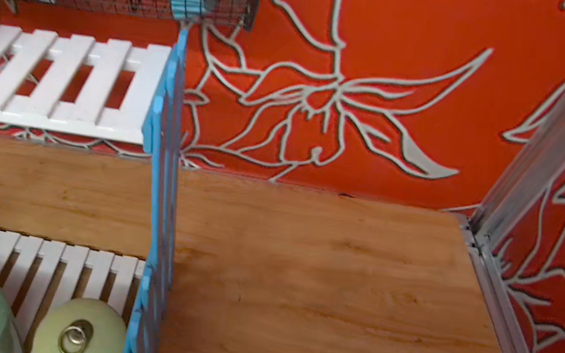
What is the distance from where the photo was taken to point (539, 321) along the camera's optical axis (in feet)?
2.05

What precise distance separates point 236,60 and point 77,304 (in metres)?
0.36

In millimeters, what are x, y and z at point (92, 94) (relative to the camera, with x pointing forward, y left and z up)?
(277, 130, 54)

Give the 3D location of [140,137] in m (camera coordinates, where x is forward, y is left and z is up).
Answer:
(0.264, 0.092, 0.024)

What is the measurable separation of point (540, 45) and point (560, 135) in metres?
0.11

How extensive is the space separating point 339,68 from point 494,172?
0.854 feet

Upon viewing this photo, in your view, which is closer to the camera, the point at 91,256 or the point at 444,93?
the point at 91,256

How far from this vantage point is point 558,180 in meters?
0.65

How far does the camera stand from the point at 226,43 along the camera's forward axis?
22.43 inches

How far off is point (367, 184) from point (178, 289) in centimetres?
33.3

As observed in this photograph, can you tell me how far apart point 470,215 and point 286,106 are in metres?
0.32

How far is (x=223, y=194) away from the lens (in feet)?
2.07

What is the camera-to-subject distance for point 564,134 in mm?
625

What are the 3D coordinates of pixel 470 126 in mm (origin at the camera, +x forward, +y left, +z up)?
(648, -219, 55)

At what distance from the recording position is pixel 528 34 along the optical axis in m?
0.58

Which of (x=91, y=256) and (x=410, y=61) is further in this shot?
(x=410, y=61)

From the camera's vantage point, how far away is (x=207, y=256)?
1.792ft

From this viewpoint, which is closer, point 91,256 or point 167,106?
point 167,106

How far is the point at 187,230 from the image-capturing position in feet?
1.86

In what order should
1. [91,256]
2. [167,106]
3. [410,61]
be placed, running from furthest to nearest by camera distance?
[410,61]
[91,256]
[167,106]

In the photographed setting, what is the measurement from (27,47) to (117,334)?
0.751ft

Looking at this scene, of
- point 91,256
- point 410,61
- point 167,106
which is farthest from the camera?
point 410,61

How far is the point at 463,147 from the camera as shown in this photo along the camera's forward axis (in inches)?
26.22
